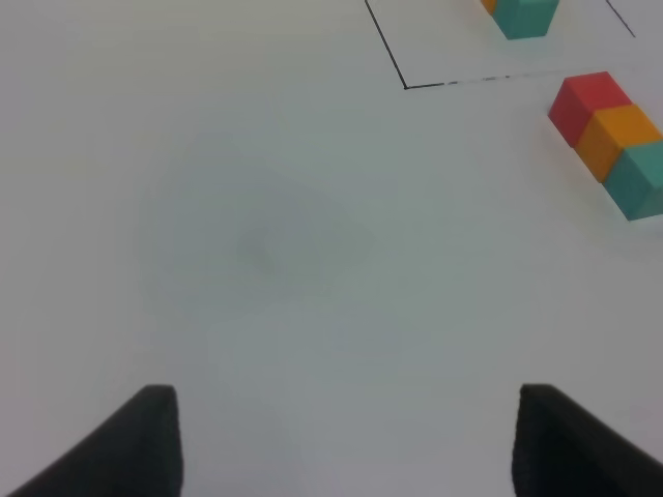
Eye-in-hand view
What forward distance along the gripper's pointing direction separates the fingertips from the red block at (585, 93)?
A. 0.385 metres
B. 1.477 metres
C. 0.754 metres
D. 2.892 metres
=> A
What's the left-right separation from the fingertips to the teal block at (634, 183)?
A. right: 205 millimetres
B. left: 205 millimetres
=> A
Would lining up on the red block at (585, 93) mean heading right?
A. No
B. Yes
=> B
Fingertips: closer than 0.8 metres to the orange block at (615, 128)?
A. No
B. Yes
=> B
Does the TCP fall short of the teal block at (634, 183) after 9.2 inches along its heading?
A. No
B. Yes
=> B
